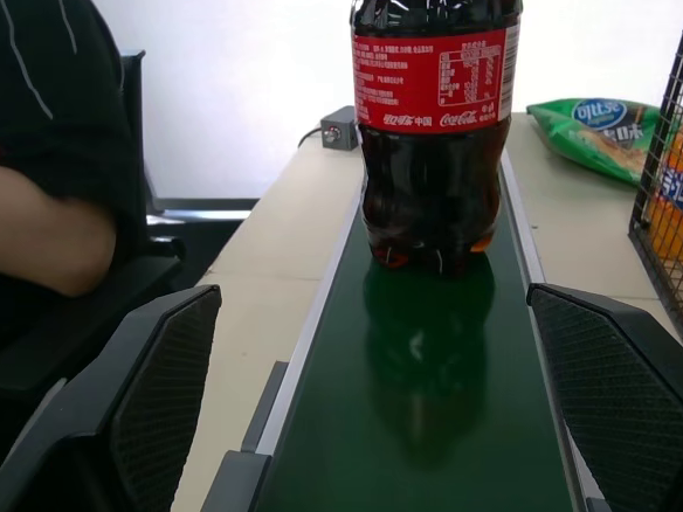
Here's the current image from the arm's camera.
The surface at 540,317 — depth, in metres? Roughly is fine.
0.10
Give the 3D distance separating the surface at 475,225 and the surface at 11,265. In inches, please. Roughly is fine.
17
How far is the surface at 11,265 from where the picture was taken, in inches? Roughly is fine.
16
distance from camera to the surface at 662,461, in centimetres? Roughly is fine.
6
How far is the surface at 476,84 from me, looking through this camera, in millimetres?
164
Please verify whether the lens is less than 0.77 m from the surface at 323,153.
Yep
